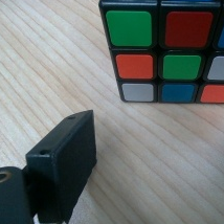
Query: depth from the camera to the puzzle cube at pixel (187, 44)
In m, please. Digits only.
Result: 0.070
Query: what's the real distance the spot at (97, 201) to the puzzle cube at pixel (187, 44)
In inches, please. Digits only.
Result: 2.8
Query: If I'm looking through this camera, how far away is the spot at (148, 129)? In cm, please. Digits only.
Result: 10.8
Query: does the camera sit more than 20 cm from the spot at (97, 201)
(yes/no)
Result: no
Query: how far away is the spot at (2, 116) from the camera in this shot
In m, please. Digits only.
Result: 0.125
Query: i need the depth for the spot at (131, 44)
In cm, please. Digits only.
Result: 7.3
